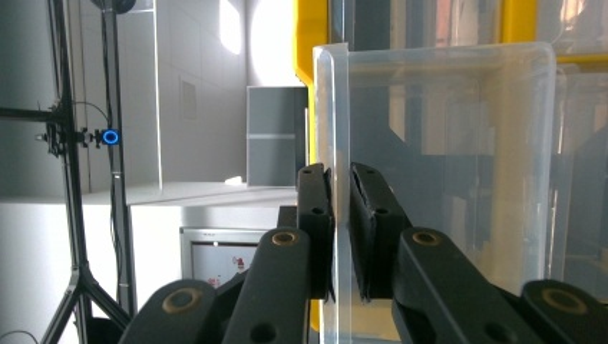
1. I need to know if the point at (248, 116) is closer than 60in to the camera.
No
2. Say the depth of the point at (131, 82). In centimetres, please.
Roughly 207.5cm from the viewpoint.
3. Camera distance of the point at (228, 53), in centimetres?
316.3cm.
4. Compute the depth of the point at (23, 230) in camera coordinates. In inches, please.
63.0in, roughly.
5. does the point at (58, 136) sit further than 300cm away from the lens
No
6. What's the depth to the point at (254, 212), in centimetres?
The camera is 146.7cm from the point at (254, 212).
